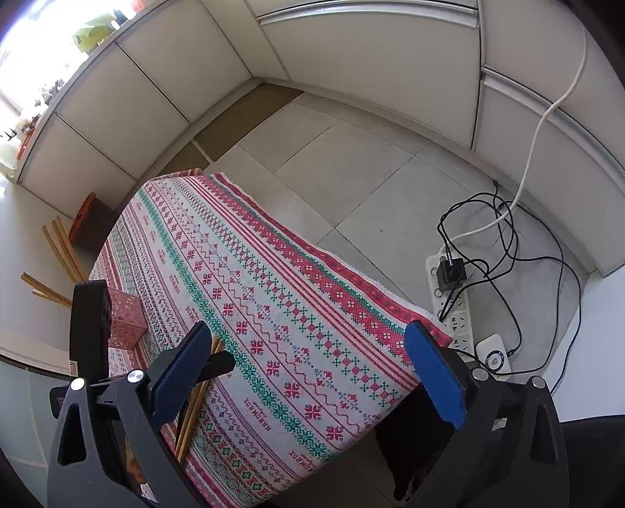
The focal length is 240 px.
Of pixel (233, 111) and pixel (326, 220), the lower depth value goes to pixel (326, 220).
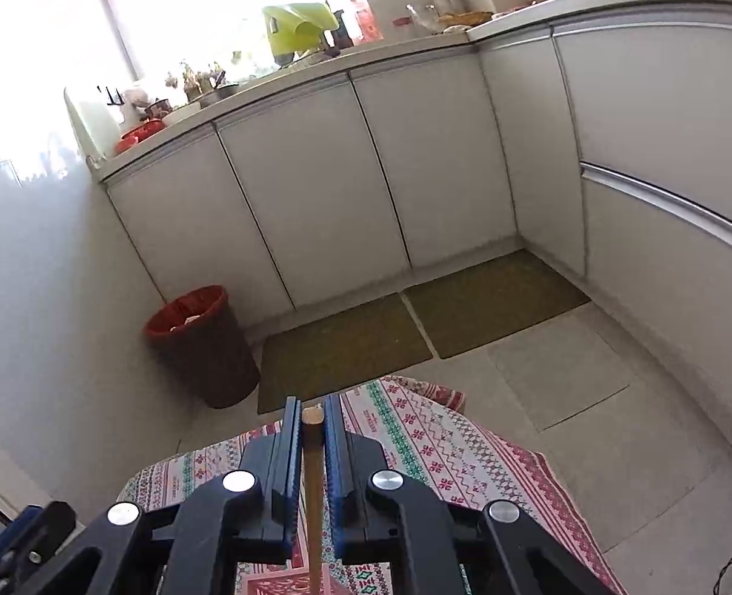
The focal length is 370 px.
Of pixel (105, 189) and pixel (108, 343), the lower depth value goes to pixel (108, 343).
